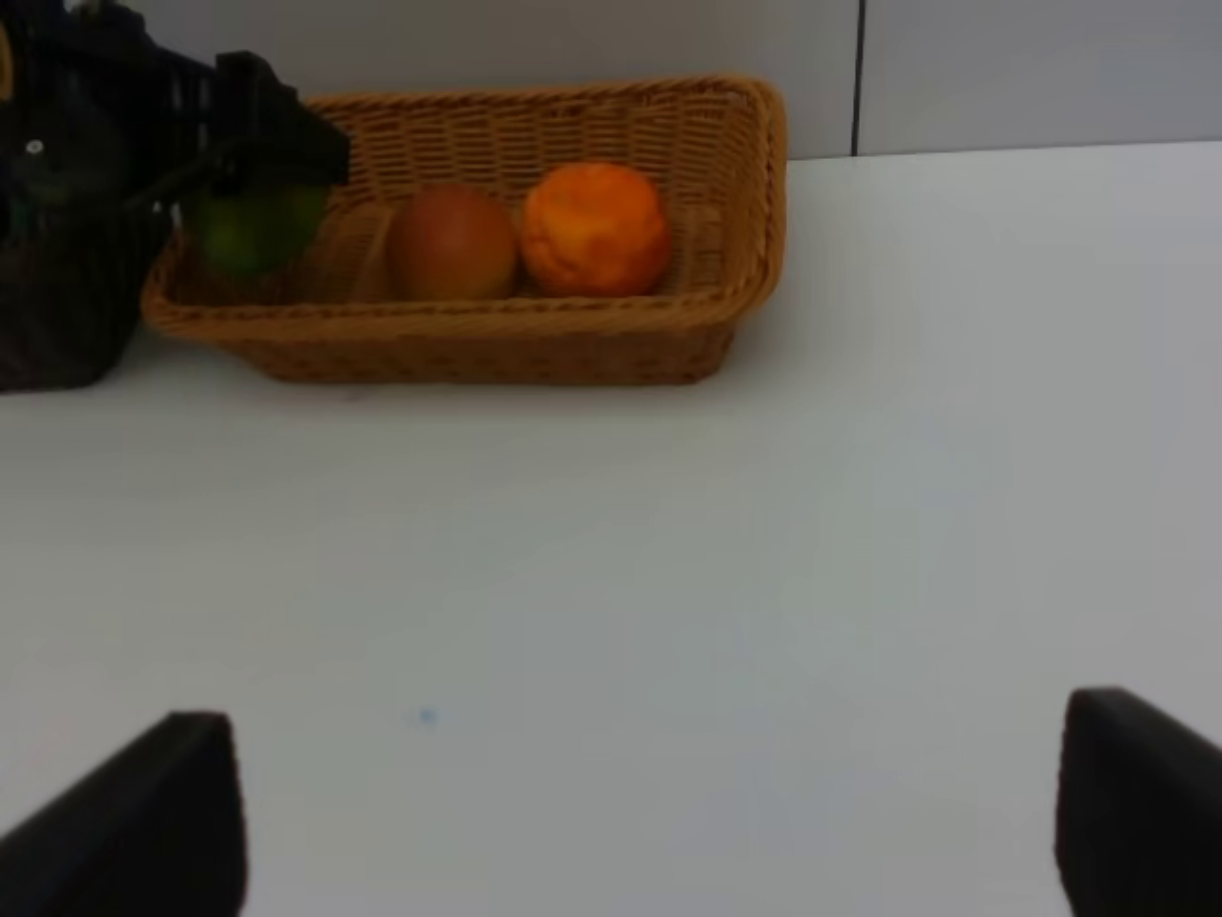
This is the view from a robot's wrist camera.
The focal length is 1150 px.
If you guide a person facing the camera toward the tan basket at (325, 319) by clock directions, with 12 straight ahead, is it closer to 3 o'clock or 9 o'clock?
=> 3 o'clock.
To drag the dark basket at (69, 281) toward the middle of the image, which side of it do you hold, right or left?
=> Right.
